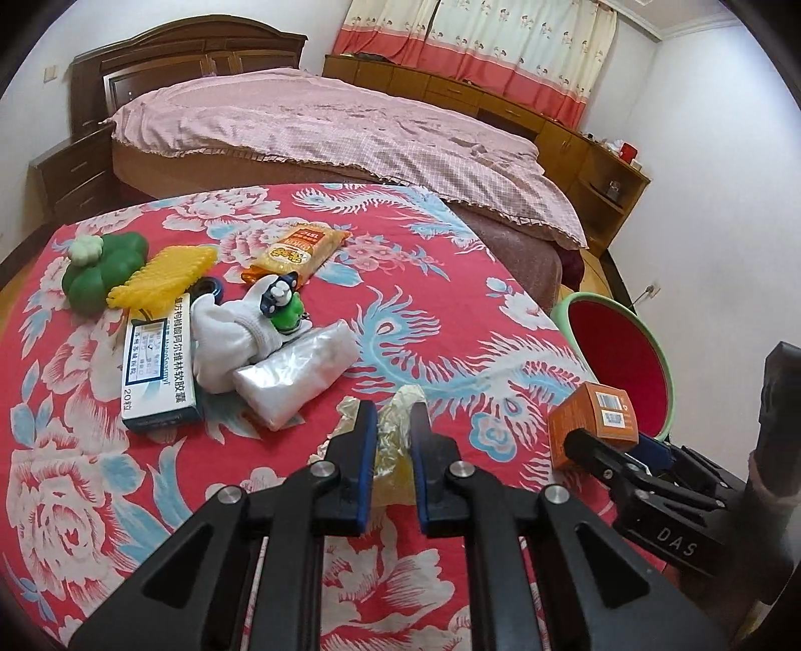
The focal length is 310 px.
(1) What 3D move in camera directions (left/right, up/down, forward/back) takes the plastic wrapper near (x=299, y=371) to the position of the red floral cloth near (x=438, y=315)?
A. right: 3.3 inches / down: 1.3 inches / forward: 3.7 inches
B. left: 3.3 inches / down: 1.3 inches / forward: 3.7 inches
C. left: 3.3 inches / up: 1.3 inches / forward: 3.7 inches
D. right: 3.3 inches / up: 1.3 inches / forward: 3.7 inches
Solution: D
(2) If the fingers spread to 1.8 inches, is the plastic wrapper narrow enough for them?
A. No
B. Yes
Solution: B
